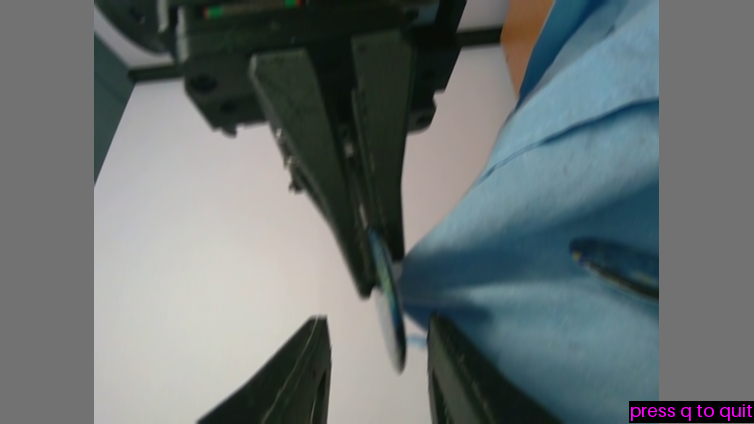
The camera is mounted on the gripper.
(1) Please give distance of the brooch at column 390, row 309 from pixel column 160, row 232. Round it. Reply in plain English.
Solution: The distance is about 75 centimeters.
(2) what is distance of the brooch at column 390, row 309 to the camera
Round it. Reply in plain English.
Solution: Roughly 9 centimeters from the viewpoint.
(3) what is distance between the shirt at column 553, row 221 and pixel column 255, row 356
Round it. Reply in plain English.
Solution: Estimated: 59 centimeters.
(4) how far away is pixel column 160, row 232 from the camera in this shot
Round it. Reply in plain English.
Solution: 70 centimeters.
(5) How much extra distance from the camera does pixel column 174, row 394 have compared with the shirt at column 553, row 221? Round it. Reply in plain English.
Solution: It's 46 centimeters farther away.
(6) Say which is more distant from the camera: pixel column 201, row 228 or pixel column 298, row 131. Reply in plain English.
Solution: Pixel column 201, row 228 is further.
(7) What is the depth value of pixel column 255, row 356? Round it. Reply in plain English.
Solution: It's roughly 58 centimeters from the lens.
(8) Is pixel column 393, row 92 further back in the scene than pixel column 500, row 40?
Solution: Nope.
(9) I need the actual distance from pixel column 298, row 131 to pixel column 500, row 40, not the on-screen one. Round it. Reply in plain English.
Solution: It comes to 83 centimeters.
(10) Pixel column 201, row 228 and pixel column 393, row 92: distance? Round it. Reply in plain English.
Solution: My estimate is 69 centimeters.
